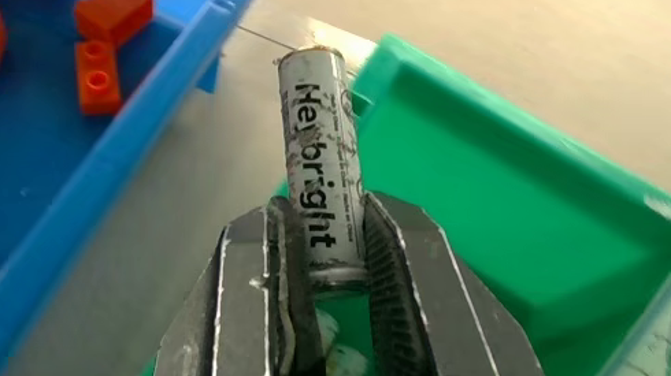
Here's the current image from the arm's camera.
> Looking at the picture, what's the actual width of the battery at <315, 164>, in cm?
1.3 centimeters
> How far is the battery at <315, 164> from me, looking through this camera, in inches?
3.8 inches
